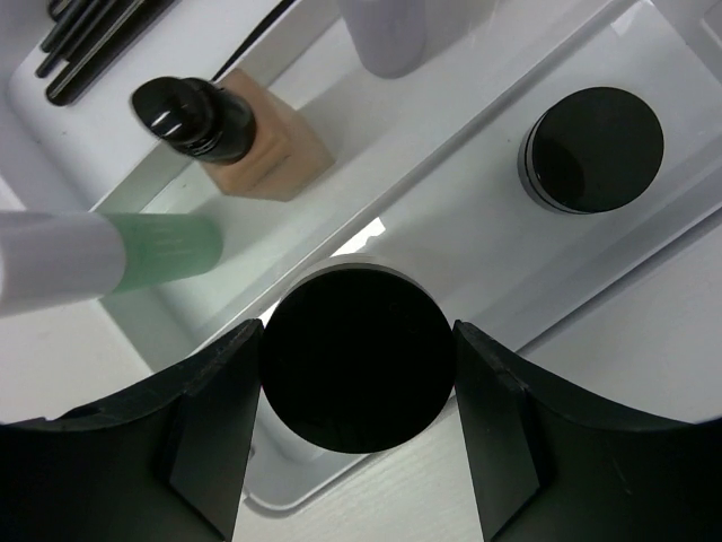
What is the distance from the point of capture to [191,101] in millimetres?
119

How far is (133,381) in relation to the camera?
243 mm

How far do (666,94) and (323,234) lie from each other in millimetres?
157

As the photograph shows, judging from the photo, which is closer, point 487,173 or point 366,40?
point 366,40

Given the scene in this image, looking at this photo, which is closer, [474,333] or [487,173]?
[474,333]

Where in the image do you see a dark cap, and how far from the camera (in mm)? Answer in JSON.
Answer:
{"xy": [243, 133], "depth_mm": 136}

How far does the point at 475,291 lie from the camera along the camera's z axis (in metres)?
0.20

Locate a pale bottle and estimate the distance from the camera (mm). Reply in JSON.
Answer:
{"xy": [389, 28], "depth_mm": 151}

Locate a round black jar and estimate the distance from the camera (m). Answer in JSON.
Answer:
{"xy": [359, 359], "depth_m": 0.134}

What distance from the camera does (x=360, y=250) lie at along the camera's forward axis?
21.0 cm

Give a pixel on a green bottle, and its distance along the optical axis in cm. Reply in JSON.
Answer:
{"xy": [158, 254], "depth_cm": 17.1}

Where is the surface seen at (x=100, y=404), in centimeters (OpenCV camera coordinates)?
(-4.7, 2.5, 8.0)

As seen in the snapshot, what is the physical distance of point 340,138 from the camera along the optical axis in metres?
0.21

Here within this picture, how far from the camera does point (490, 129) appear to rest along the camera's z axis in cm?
19.4

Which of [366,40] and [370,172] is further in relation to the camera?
[370,172]

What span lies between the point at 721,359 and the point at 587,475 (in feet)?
0.60

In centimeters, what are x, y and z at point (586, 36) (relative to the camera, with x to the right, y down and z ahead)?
(9.5, -9.7, 18.3)

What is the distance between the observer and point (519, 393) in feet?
0.28

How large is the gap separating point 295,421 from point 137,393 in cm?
6.2

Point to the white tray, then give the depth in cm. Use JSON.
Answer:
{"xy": [451, 158], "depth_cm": 19.9}

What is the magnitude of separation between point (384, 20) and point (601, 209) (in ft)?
0.34

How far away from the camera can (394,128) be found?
20.1 centimetres
